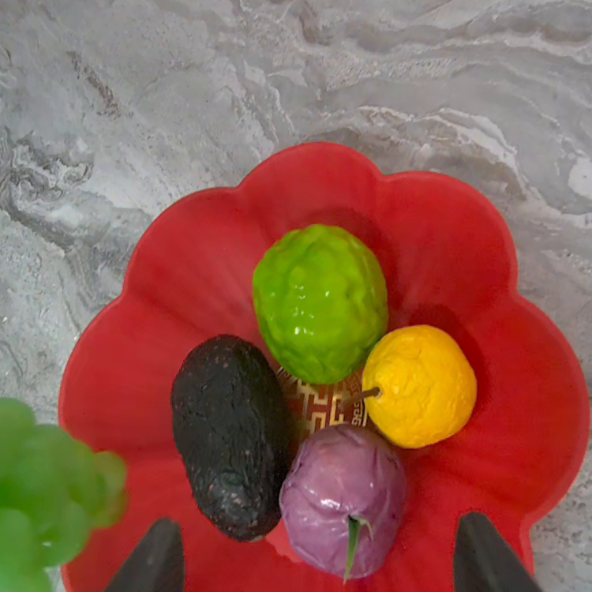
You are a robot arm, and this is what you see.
I'm about to grab the dark avocado near 224,395. How wide is it in cm? Answer in JSON.

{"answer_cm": 5}

How wide is the yellow fruit near 419,372 where the fingers would close on it in cm? Answer in JSON.

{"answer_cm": 5}

I need the width of the purple fruit near 345,483. [cm] Answer in JSON.

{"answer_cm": 5}

How long would a straight line from the purple fruit near 345,483 to the bumpy lime-green ball near 319,279 be in cm? Answer in JSON.

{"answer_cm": 8}

